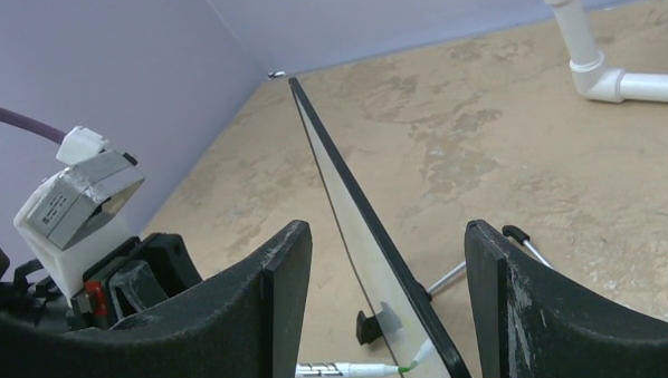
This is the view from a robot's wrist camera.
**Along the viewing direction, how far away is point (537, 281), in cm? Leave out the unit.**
9.0

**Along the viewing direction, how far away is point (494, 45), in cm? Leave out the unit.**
65.3

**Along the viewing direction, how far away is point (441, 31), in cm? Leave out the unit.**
76.8

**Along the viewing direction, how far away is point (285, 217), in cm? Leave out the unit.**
65.1

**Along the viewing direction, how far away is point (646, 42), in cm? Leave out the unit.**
48.7

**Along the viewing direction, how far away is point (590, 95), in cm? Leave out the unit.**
46.4

